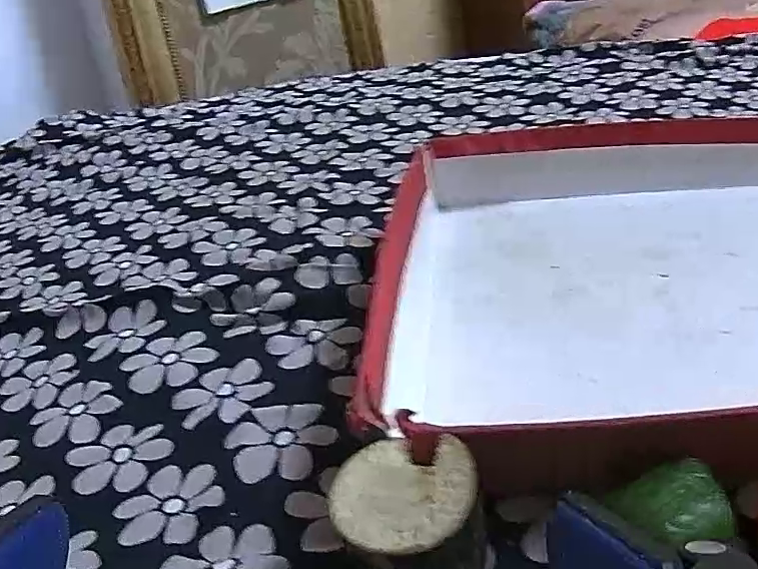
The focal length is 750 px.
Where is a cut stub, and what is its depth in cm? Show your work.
Position in the image: (408, 521)
Edges: (341, 537), (481, 516)
Apparent span = √((481 - 341)² + (537 - 516)²) = 142 px
Actual span ≈ 3.2 cm
Distance = focal length · actual span / apparent span = 750 · 3.2 / 142 = 16.9 cm
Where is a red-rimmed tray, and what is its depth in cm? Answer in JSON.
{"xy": [597, 304], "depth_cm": 26.8}
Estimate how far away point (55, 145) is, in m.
0.62
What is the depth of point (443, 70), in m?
0.61
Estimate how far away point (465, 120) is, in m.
0.49
